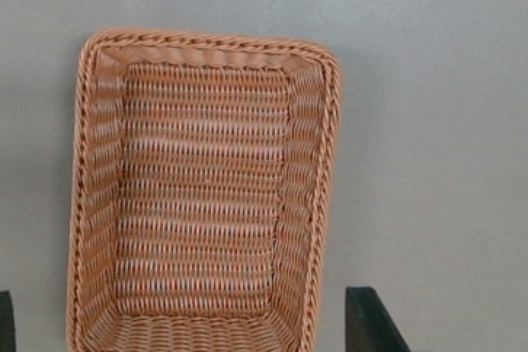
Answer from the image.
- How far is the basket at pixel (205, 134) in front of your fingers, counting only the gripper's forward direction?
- ~42.1 cm
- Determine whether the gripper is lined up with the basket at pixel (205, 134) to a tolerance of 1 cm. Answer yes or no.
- no
